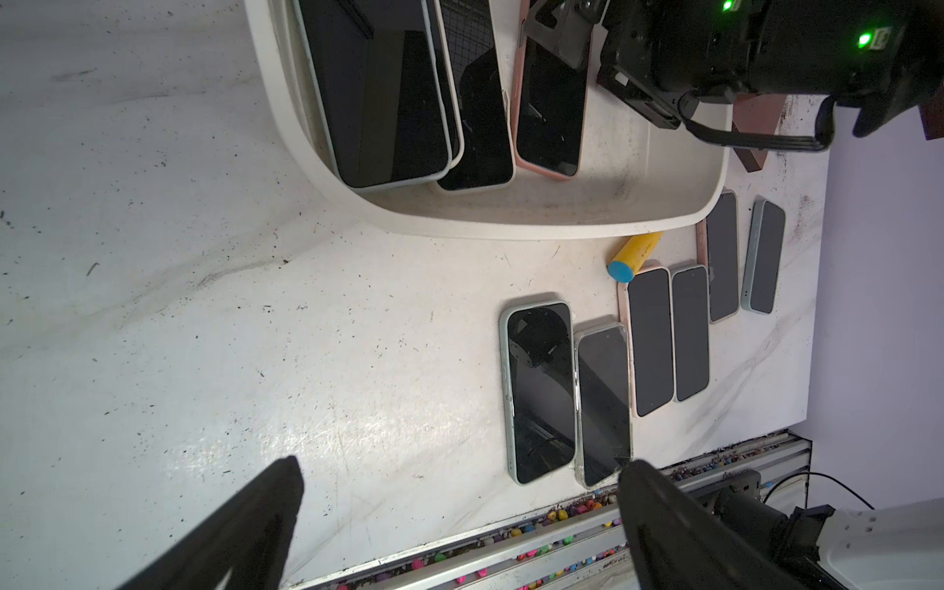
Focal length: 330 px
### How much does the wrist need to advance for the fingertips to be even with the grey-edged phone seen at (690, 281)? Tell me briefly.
Around 297 mm to go.

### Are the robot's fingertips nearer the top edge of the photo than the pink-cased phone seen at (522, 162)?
No.

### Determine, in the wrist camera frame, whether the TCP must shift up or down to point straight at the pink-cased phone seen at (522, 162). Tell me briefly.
Up.

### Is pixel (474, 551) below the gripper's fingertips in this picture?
Yes.

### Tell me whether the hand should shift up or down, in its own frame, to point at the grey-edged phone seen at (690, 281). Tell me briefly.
Move down.

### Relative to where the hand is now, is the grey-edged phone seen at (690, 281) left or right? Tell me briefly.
Right, no doubt.

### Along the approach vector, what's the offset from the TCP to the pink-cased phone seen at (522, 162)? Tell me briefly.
Roughly 229 mm ahead of the tips.

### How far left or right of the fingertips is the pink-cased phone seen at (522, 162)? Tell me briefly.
Maybe 49 mm right.

